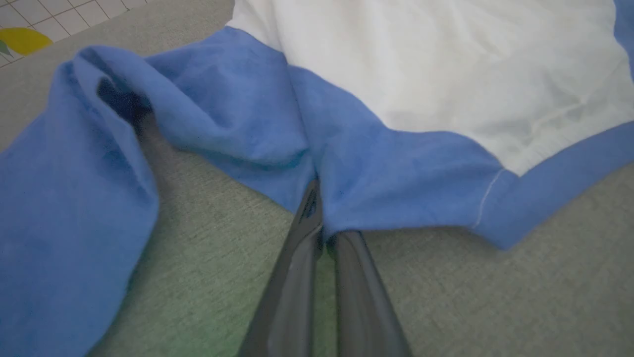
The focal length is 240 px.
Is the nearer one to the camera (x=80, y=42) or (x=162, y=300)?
(x=162, y=300)

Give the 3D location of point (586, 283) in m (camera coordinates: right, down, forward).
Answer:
(0.111, 0.047, 0.093)

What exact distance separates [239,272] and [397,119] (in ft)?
0.333

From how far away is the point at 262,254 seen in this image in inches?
4.15

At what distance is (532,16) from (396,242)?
0.588ft

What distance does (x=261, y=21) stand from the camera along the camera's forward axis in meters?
0.170

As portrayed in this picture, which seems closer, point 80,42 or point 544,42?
point 544,42

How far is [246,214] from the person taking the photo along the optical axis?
0.373 ft

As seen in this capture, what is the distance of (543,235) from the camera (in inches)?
4.01

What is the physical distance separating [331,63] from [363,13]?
5.2 cm

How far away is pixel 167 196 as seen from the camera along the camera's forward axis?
0.120 metres

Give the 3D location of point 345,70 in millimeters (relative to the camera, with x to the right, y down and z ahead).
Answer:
(17, -56, 138)

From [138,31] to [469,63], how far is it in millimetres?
241

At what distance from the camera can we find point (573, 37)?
139mm

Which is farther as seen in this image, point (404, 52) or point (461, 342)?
point (404, 52)

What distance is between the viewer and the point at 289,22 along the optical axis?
156 mm

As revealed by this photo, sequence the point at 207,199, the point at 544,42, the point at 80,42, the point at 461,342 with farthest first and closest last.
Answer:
the point at 80,42
the point at 544,42
the point at 207,199
the point at 461,342

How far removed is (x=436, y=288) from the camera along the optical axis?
0.095m

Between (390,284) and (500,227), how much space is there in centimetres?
4.7

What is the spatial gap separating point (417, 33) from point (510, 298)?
150mm

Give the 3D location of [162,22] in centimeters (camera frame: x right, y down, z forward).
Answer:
(-12.4, -11.9, 19.2)

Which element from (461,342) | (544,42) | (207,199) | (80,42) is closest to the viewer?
(461,342)

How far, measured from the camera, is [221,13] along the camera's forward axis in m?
0.195
